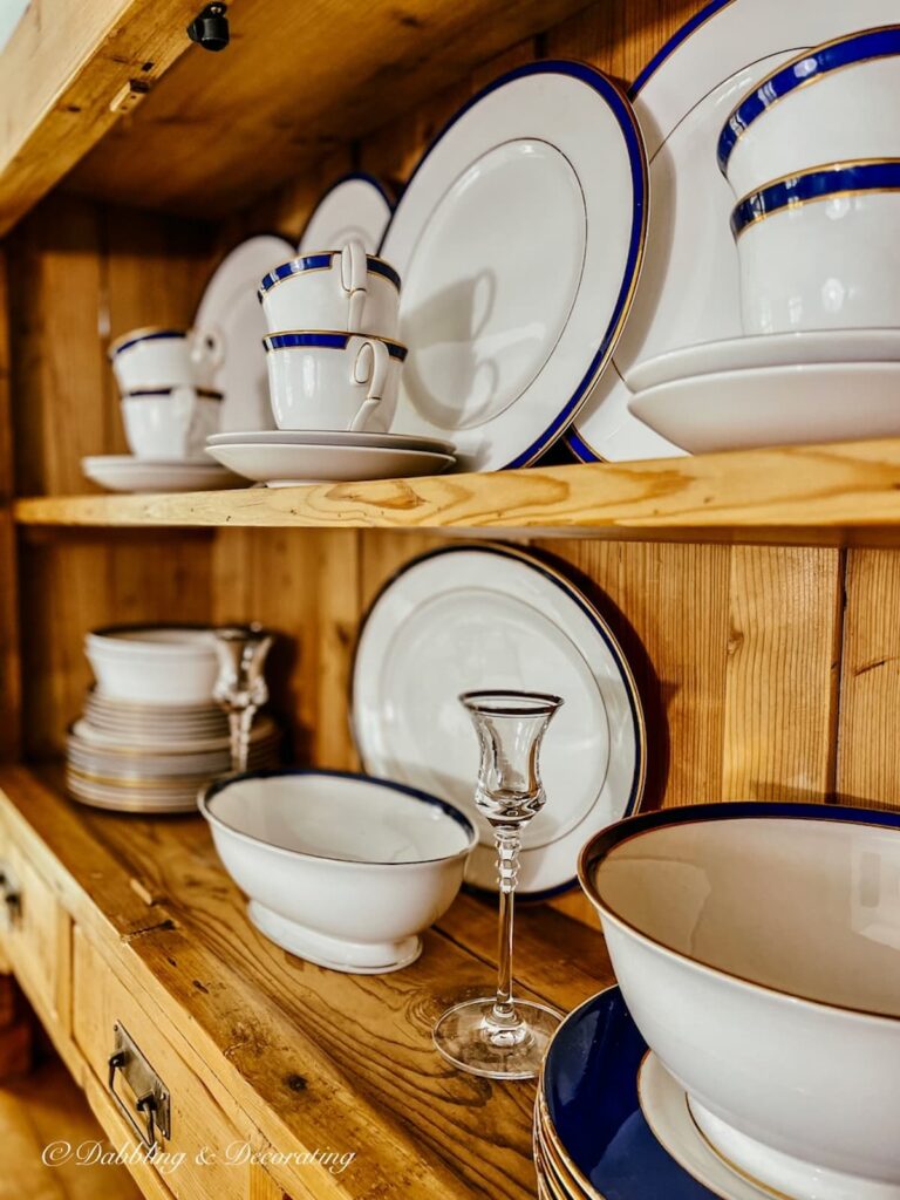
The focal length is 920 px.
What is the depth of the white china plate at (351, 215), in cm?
117.8
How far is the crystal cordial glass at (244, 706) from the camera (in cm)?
123.5
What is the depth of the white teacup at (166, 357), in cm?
117.3
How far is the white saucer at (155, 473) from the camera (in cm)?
117.2
